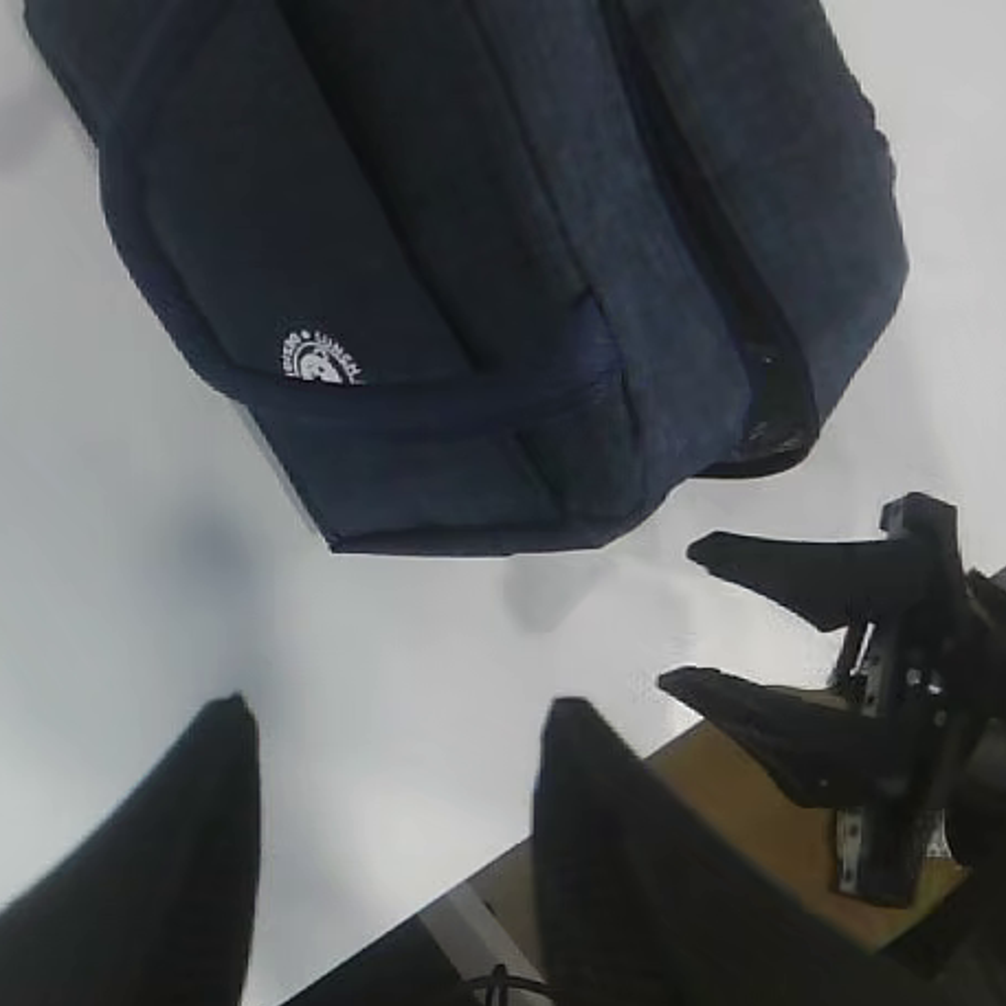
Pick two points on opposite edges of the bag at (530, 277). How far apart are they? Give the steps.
Real size ≈ 22.7 cm
Opposite edges: (135, 277), (903, 277)
Size in pixels = 903 - 135 = 768 px
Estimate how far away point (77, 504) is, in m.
0.373
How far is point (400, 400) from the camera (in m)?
0.274
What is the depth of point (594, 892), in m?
0.092
